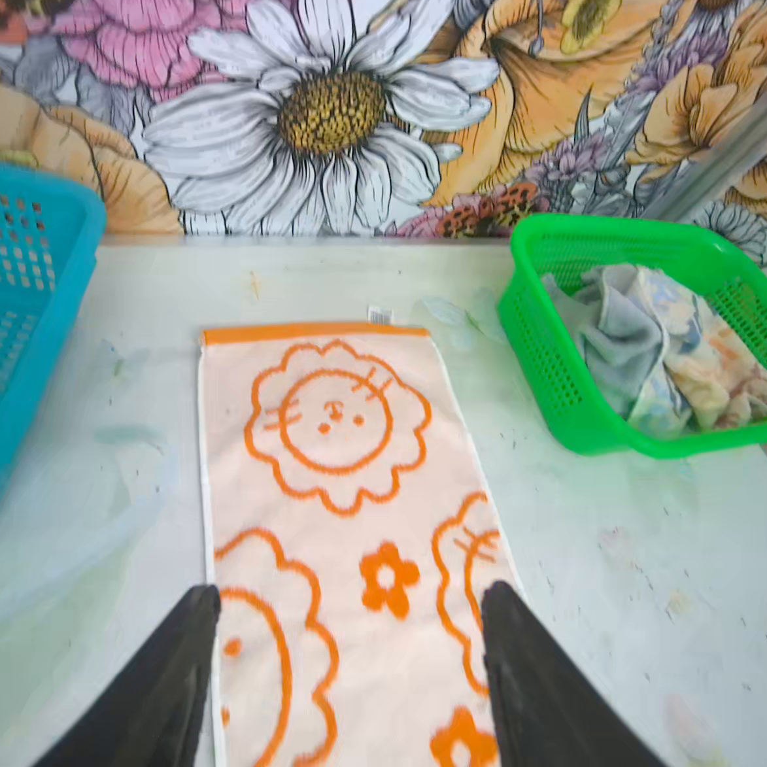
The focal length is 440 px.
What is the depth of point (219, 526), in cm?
33.1
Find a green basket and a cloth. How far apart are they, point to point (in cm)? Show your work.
Green basket: at (560, 245), depth ≈ 50.9 cm
Cloth: at (350, 517), depth ≈ 36.0 cm
Difference in the image plane ≈ 34.4 cm
Depth difference = 50.9 - 36.0 = 14.9 cm
Distance = sqrt(difference in the image plane^2 + depth difference^2) = sqrt(34.4^2 + 14.9^2) = 37.5 cm
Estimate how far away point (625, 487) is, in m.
0.452
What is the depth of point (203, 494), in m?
0.338
